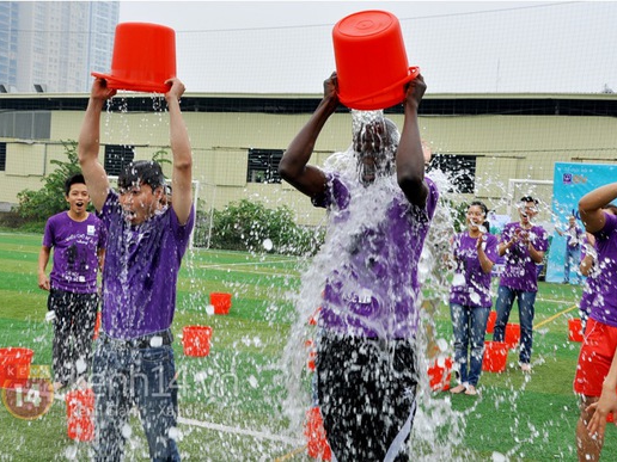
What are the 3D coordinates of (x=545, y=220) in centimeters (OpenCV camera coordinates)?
(772, -35, 2111)

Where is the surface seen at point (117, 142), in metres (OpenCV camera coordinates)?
(-10.18, -4.73, 34.95)

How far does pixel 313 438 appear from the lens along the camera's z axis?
15.7 ft

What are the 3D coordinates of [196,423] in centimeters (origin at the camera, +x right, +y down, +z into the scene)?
(-96, 165, 559)

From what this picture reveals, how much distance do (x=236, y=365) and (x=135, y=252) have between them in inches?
179

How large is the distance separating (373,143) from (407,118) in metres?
0.21

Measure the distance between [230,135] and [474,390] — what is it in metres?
27.4

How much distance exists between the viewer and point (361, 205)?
10.1ft

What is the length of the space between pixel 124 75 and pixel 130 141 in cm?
3134

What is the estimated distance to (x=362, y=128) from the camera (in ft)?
10.2

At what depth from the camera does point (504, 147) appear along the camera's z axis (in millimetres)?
27085

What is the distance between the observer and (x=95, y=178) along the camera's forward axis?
3.66 meters

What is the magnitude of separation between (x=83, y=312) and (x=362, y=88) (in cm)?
465

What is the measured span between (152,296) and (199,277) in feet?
46.7

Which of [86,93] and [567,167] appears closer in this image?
[567,167]

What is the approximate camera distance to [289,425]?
5588 mm

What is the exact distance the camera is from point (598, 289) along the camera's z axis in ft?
16.4

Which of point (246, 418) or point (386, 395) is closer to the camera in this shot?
point (386, 395)

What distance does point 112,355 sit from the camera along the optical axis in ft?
11.5

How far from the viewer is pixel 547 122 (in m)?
26.6

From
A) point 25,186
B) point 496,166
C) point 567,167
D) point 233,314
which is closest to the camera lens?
point 233,314

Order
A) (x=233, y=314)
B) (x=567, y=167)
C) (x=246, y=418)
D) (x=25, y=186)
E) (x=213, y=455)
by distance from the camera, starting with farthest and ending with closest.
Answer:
(x=25, y=186)
(x=567, y=167)
(x=233, y=314)
(x=246, y=418)
(x=213, y=455)

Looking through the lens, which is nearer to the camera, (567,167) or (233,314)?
(233,314)
